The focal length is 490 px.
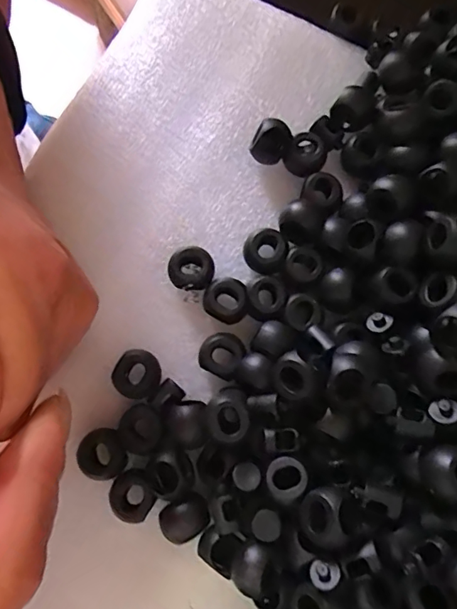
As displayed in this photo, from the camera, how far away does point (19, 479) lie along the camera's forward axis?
110 mm

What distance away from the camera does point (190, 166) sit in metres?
0.206

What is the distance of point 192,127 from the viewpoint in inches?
8.25

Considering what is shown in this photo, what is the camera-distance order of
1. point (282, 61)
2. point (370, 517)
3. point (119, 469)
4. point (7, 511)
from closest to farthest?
point (7, 511), point (370, 517), point (119, 469), point (282, 61)

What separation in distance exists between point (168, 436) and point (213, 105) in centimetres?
14.0

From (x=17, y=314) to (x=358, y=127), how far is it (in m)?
0.151

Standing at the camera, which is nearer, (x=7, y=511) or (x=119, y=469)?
(x=7, y=511)

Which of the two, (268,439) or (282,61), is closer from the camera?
(268,439)

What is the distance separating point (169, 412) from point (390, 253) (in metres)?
0.098

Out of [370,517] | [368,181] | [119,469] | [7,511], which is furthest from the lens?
[368,181]

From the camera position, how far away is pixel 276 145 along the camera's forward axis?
0.197 m

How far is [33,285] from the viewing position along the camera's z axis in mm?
122

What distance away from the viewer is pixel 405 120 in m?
0.189

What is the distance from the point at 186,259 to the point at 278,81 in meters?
0.094

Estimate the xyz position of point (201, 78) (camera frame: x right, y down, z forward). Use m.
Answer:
(-0.012, -0.100, 0.214)

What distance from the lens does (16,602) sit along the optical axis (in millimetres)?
101

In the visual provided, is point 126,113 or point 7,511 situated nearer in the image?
point 7,511

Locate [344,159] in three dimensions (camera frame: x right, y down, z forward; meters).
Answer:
(0.048, -0.060, 0.201)

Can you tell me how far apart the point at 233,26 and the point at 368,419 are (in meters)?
0.178

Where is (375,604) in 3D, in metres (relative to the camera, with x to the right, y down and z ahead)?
(0.045, 0.093, 0.150)

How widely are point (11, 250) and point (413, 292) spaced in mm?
128

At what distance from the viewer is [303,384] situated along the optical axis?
0.160 meters

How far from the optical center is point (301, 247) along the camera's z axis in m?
0.187
